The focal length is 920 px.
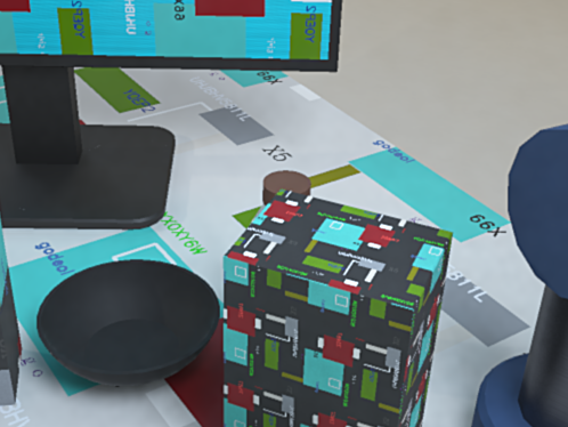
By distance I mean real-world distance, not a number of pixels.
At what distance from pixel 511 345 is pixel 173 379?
0.238 metres

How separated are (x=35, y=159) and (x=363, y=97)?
165.8 cm

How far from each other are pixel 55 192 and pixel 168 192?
0.096 metres

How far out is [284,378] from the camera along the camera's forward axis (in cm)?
48.1

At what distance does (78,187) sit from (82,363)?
8.75 inches

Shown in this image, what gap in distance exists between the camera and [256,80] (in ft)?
3.309

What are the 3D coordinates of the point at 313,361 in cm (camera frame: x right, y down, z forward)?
(1.5, 7.5, 46.7)

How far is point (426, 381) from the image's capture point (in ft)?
1.722

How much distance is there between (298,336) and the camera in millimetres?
462

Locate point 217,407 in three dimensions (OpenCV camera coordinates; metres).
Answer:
(-0.043, 0.124, 0.589)

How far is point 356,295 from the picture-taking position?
434 mm

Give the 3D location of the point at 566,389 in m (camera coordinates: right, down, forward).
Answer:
(0.155, 0.097, 0.504)

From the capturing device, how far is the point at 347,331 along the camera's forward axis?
1.468ft

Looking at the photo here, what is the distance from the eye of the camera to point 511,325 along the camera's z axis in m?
0.668

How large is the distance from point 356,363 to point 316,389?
0.107 feet

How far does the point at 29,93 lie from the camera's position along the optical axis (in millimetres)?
785

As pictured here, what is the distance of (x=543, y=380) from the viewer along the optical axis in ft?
1.690
